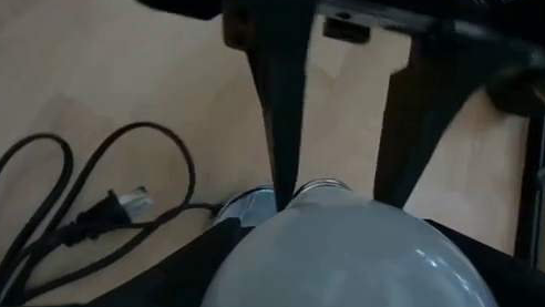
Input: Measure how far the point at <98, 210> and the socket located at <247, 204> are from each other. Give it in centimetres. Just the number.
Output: 10.3
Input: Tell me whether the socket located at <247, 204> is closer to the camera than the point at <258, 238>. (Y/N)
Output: N
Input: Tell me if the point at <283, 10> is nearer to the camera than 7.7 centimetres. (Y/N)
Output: N
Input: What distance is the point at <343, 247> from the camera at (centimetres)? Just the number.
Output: 6.7
